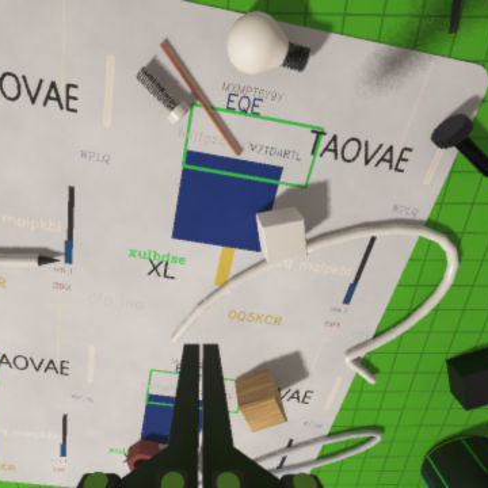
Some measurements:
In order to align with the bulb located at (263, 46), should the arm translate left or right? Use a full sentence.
Aligning the TCP with the bulb located at (263, 46) requires a shift to the right.
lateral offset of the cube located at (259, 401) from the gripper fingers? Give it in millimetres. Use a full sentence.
With respect to the gripper tips, the lateral displacement of the cube located at (259, 401) is 42 mm to the right.
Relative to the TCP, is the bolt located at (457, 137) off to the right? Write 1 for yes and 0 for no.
1
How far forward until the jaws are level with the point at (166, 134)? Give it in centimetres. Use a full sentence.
Along the tool axis, the point at (166, 134) sits beyond the tool tip by 11.7 cm.
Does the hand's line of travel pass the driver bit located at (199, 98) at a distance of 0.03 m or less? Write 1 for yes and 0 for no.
0
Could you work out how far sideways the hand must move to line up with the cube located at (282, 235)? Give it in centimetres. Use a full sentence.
The lateral shift required before the jaws line up with the cube located at (282, 235) is 4.7 cm to the right.
